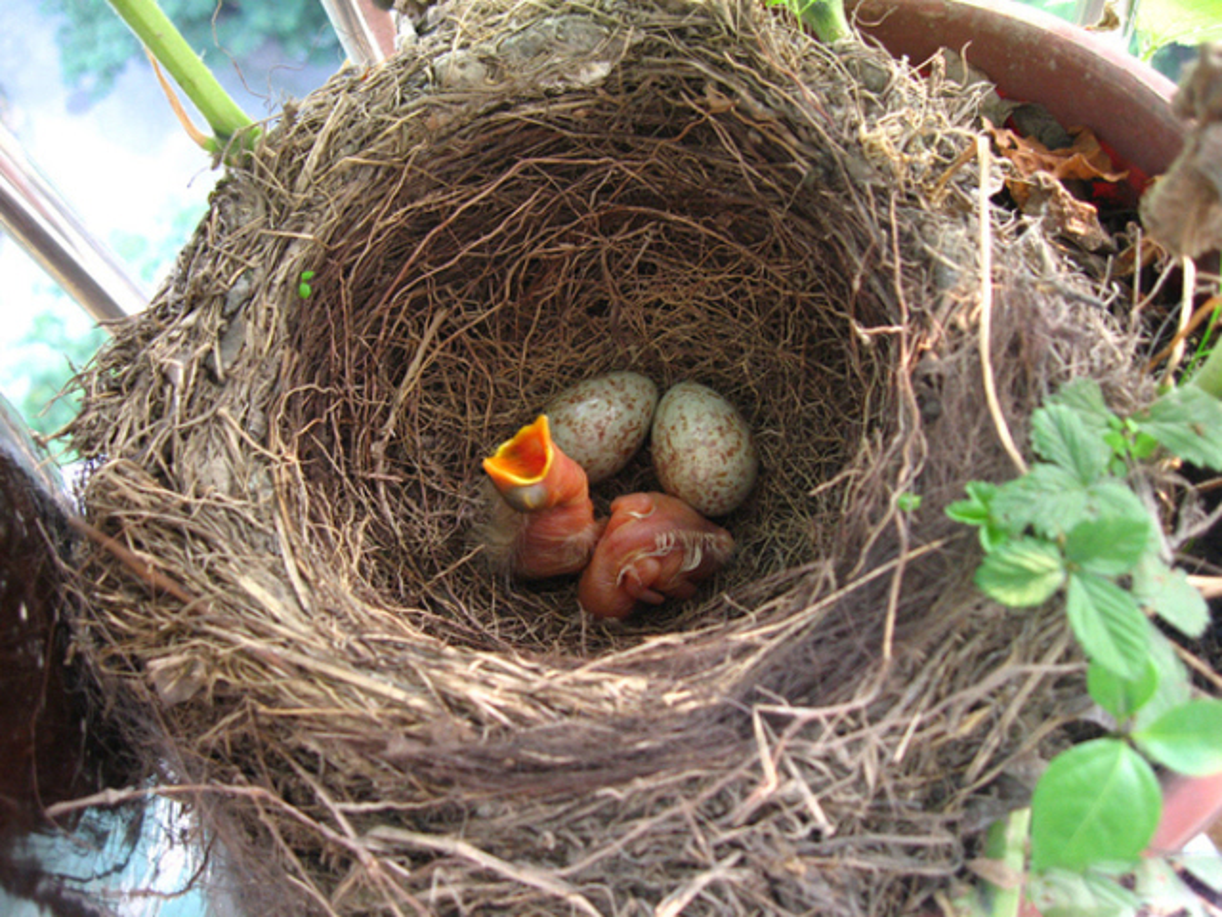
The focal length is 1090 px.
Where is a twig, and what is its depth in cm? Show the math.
Position in the image: (988, 302)
Edges: (976, 138), (1018, 470)
Apparent span = sqrt((1018 - 976)^2 + (470 - 138)^2) = 335 px
Physical span ≈ 5.4 cm
Distance from the camera = focal length * physical span / apparent span = 1090 * 5.4 / 335 = 17.6 cm
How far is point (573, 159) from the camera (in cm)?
24.7
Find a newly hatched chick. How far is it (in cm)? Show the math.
Position in the image: (541, 507)
Edges: (524, 426), (554, 575)
Apparent span = sqrt((554 - 524)^2 + (575 - 426)^2) = 152 px
Physical span ≈ 3.5 cm
Distance from the camera = focal length * physical span / apparent span = 1090 * 3.5 / 152 = 25.1 cm
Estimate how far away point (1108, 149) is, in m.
0.228
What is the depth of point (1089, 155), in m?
0.226
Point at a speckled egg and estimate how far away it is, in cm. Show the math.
Position in the image: (703, 449)
Edges: (676, 386), (730, 511)
Apparent span = sqrt((730 - 676)^2 + (511 - 386)^2) = 136 px
Physical span ≈ 3.1 cm
Distance from the camera = focal length * physical span / apparent span = 1090 * 3.1 / 136 = 24.8 cm
